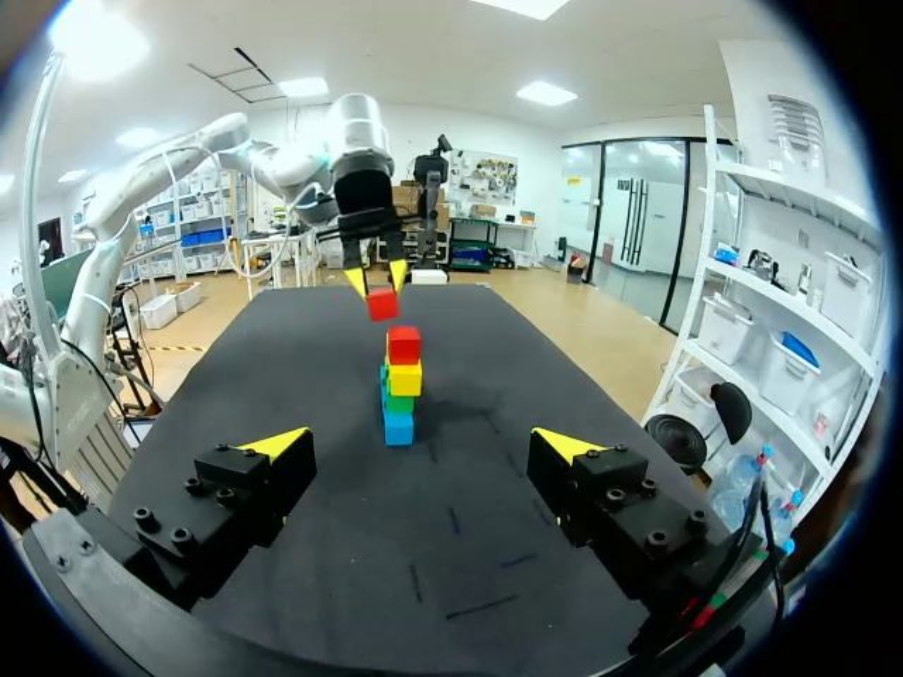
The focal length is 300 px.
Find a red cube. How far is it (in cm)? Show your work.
Position in the image: (402, 337)
Opposite edges: (404, 326), (404, 364)
Apparent size = 364 - 326 = 38 px
Real size ≈ 3.9 cm
Distance = focal length × real size / apparent size = 300 × 3.9 / 38 = 30.8 cm
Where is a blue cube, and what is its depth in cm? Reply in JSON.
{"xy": [400, 423], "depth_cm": 30.7}
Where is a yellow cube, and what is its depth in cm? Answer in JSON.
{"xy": [405, 377], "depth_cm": 29.4}
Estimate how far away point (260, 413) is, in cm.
33.0
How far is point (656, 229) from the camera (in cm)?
278.3
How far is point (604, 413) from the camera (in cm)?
36.7
